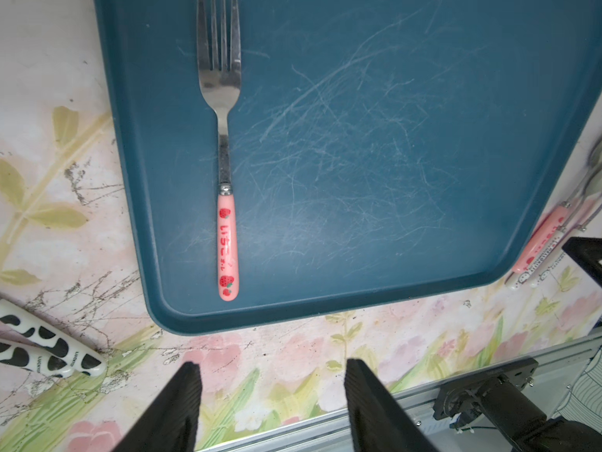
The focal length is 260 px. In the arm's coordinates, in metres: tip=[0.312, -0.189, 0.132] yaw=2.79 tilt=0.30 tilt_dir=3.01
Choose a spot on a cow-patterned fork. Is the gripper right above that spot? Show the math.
Cow-patterned fork: at (82, 358)
Going straight down, the gripper lands at: (232, 248)
Error right in the image ≈ -0.112 m
Error up in the image ≈ -0.071 m
Image right, in the arm's axes = (cos(yaw), sin(yaw)) = (cos(2.79), sin(2.79)) = (-0.939, 0.344)
Image up, in the arm's axes = (-sin(yaw), cos(yaw)) = (-0.344, -0.939)
Move = error right × image right + error up × image up = -0.112 × (-0.939, 0.344) + (-0.071) × (-0.344, -0.939) = (0.130, 0.028) m
Goal = tip + move = (0.312, -0.189) + (0.130, 0.028) = (0.442, -0.161) m
Distance to move = √(0.130² + 0.028²) = 0.133 m
Lined up (within 0.02 m)? 0.133 ≥ 0.02, so no
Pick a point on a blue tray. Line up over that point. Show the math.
Blue tray: at (411, 111)
Going straight down, the gripper lands at: (232, 248)
Error right in the image ≈ 0.136 m
Error up in the image ≈ 0.082 m
Image right, in the arm's axes = (cos(yaw), sin(yaw)) = (cos(2.79), sin(2.79)) = (-0.939, 0.344)
Image up, in the arm's axes = (-sin(yaw), cos(yaw)) = (-0.344, -0.939)
Move = error right × image right + error up × image up = 0.136 × (-0.939, 0.344) + 0.082 × (-0.344, -0.939) = (-0.156, -0.030) m
Goal = tip + move = (0.312, -0.189) + (-0.156, -0.030) = (0.156, -0.219) m
Distance to move = √((-0.156)² + (-0.030)²) = 0.159 m
Lined up to begin with (within 0.02 m)? 0.159 ≥ 0.02, so no
